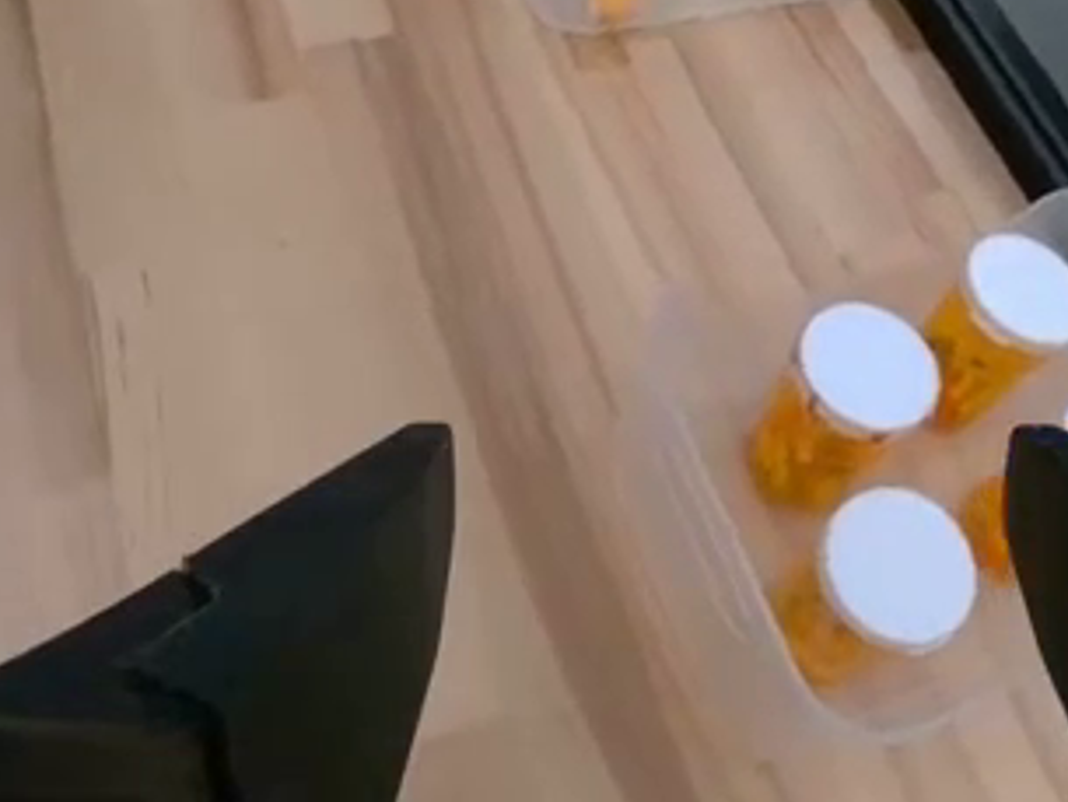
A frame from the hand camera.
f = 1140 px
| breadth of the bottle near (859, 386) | 4.1 cm |
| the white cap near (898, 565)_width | 4.6 cm |
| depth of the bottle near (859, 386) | 34.3 cm |
